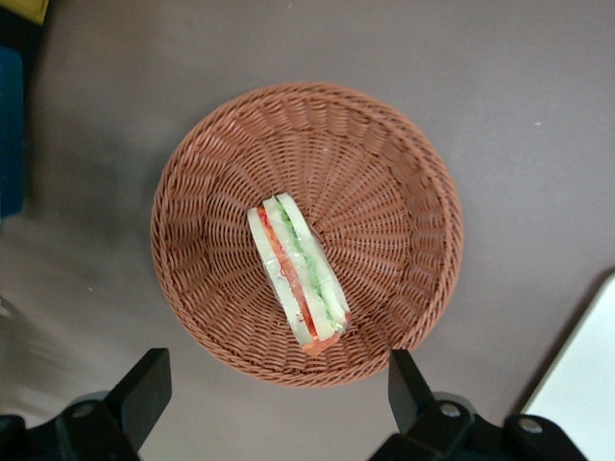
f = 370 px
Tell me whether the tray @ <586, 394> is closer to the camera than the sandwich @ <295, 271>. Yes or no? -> No.
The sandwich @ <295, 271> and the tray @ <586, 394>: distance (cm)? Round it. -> Around 37 cm, point to point.
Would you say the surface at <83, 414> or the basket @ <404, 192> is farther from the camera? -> Probably the basket @ <404, 192>.
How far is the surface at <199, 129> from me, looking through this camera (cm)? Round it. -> Estimated at 34 cm.
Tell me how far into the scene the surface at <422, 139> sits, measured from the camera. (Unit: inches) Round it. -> Approximately 13 in.
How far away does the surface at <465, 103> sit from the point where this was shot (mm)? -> Roughly 364 mm.
